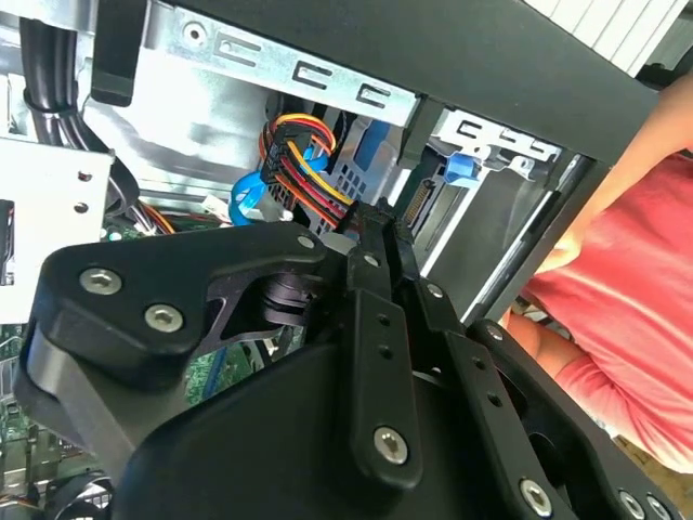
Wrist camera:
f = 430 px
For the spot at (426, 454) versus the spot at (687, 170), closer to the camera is the spot at (426, 454).
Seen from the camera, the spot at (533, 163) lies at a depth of 20.9 centimetres.
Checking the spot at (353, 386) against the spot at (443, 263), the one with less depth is the spot at (353, 386).
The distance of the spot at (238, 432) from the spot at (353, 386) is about 1.9 centimetres.
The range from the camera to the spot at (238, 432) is 6.2 centimetres.
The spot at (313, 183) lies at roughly 17.5 centimetres from the camera.
